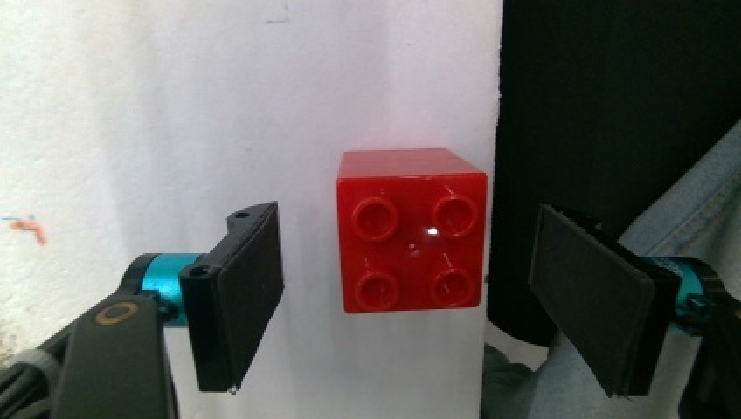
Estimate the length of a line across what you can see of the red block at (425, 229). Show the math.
True size ≈ 2.9 cm
Opposite edges: (339, 232), (484, 227)
Size in the image = √((484 - 339)² + (232 - 227)²) = 145 px
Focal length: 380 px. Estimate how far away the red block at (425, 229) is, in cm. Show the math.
Distance = focal length · true size / size in the image = 380 · 2.9 / 145 = 7.6 cm
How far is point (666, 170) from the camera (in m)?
0.21
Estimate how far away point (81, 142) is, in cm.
12.0
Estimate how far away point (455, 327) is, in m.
0.14
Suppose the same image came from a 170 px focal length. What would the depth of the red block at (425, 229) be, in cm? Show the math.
Distance = focal length · true size / size in the image = 170 · 2.9 / 145 = 3.4 cm
